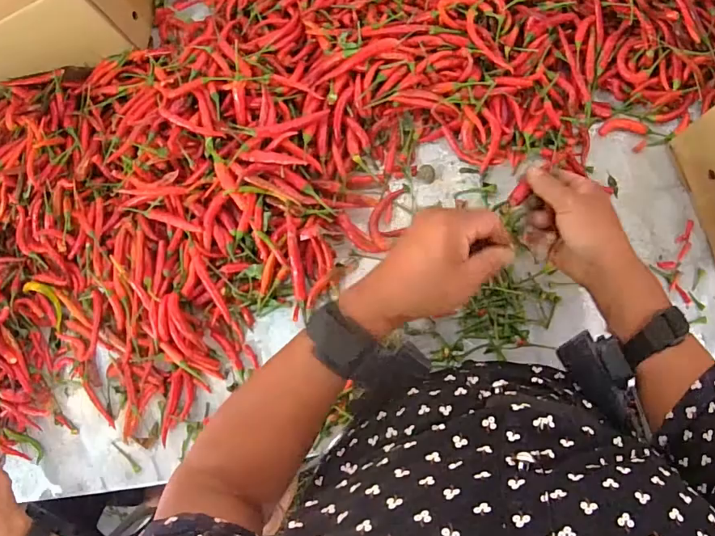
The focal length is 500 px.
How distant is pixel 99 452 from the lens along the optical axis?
48.9 cm

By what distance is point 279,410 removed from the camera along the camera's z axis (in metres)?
0.329

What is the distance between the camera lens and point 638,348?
318 millimetres

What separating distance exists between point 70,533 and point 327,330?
1.566ft

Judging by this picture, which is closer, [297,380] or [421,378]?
[297,380]

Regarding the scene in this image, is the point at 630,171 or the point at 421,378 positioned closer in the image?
the point at 421,378

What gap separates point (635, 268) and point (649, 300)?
2.6cm

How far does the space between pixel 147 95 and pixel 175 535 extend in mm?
444

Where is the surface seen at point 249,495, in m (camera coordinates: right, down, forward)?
(-0.078, 0.159, 0.319)

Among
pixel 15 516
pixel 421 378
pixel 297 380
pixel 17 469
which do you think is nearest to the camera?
pixel 297 380

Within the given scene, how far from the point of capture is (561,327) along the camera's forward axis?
45.0 cm

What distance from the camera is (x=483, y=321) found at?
1.497ft

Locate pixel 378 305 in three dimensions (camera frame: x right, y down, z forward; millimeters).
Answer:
(14, 26, 342)

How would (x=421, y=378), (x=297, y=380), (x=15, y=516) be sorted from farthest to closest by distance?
1. (x=15, y=516)
2. (x=421, y=378)
3. (x=297, y=380)

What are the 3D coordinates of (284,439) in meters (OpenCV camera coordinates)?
(-0.051, 0.118, 0.328)

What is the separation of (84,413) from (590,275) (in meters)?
0.544

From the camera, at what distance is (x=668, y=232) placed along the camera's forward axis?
18.02 inches

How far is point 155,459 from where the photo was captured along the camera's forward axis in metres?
0.478

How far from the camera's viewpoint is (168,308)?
1.508 ft

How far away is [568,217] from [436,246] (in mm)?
115

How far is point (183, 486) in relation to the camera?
302 mm

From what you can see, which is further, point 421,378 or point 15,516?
point 15,516

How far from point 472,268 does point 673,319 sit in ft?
0.515
